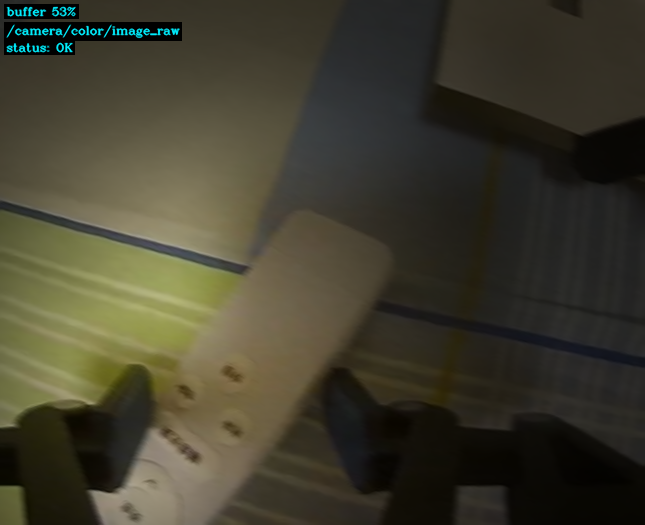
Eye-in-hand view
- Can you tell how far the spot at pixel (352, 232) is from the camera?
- 163mm.
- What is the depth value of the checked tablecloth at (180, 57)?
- 212mm.
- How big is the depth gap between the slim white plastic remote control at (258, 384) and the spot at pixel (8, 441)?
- 65mm.
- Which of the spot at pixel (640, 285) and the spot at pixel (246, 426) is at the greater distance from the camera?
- The spot at pixel (640, 285).
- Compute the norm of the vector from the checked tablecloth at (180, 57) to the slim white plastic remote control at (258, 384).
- 133mm.
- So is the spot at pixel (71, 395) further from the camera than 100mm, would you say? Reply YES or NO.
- YES.
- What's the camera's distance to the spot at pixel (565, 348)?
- 166mm.
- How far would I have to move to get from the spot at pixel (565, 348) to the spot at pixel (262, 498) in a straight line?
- 100mm.
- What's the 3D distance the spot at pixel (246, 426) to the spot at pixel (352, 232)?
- 60mm.
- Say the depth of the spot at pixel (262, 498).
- 156mm.
